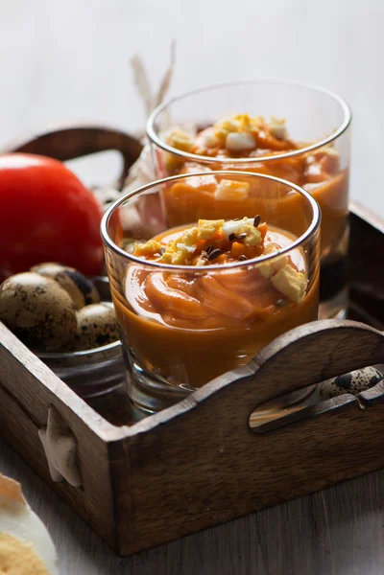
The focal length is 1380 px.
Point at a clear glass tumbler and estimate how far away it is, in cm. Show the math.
Position in the image: (207, 280)
Endpoints: (125, 358), (303, 190)
Span in pixels = sqrt((303 - 125)^2 + (358 - 190)^2) = 245 px
True span: about 8.7 cm
Depth = focal length * true span / span in pixels = 1380 * 8.7 / 245 = 49.0 cm
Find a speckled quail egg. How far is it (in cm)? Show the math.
Position in the image: (70, 283)
Endpoints: (39, 264), (99, 301)
Span in pixels = sqrt((99 - 39)^2 + (301 - 264)^2) = 70 px
True span: about 2.9 cm
Depth = focal length * true span / span in pixels = 1380 * 2.9 / 70 = 57.2 cm
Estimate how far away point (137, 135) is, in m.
0.699
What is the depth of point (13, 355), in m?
0.509
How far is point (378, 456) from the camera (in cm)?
50.7
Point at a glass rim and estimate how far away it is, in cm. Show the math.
Position in the image: (221, 265)
Endpoints: (100, 231), (319, 216)
Span in pixels = sqrt((319 - 100)^2 + (231 - 216)^2) = 220 px
True span: about 7.7 cm
Depth = focal length * true span / span in pixels = 1380 * 7.7 / 220 = 48.3 cm
